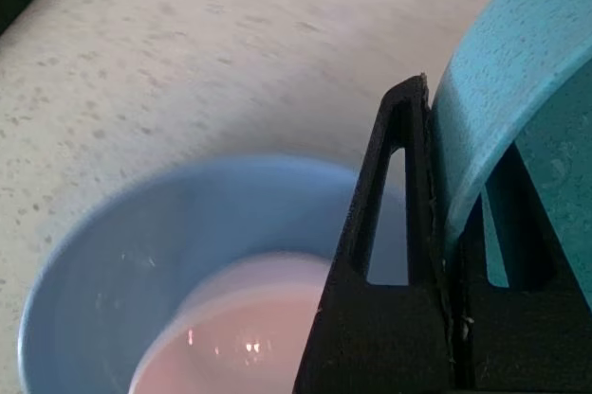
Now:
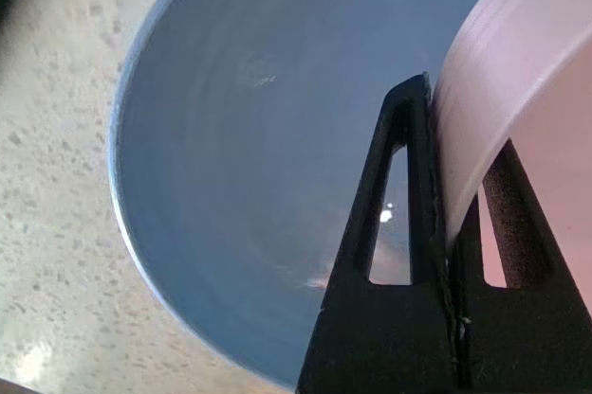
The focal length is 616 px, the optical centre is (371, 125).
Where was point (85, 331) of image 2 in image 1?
out of view
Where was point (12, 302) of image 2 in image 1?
out of view
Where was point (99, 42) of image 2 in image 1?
out of view
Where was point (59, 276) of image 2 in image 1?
out of view
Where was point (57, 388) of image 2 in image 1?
out of view
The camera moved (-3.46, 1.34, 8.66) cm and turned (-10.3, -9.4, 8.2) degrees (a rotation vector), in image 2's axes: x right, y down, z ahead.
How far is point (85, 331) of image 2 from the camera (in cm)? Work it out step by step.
Same point in image 1: out of view, so can't triangulate
Depth by eye: about 24.7 cm
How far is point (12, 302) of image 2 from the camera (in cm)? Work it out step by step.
Same point in image 1: out of view, so can't triangulate
Depth by eye: about 23.7 cm
